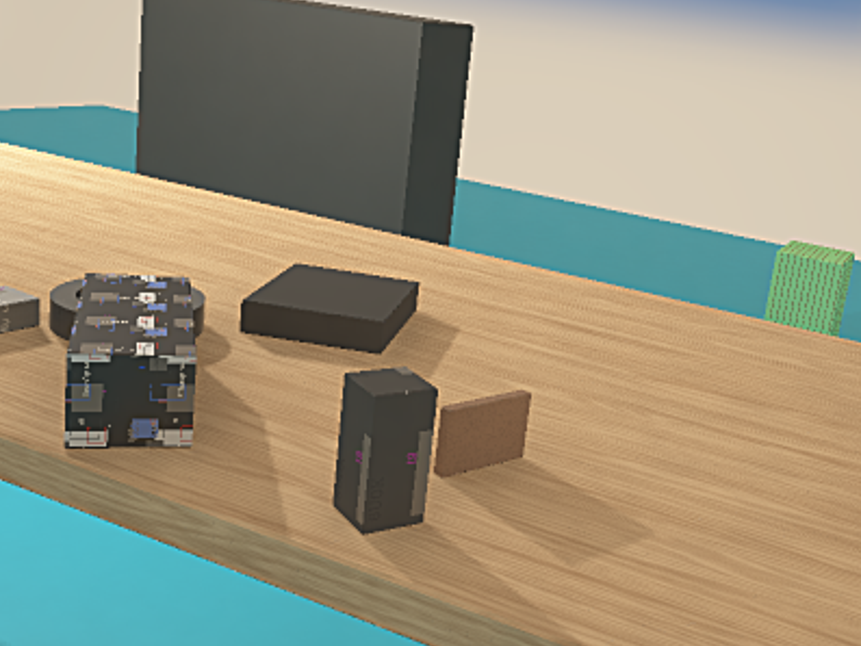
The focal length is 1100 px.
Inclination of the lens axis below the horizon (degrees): 17°
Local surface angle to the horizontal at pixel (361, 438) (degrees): 89°
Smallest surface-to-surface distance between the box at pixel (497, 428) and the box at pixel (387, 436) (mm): 39 mm
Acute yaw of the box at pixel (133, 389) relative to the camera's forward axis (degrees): 15°
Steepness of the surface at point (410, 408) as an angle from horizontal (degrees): 90°
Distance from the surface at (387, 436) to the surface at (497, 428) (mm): 121 mm
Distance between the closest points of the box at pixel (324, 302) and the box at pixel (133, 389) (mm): 65 mm
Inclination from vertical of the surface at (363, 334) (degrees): 0°
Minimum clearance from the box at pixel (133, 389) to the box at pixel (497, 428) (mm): 143 mm
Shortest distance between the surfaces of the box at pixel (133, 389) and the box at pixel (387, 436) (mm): 107 mm
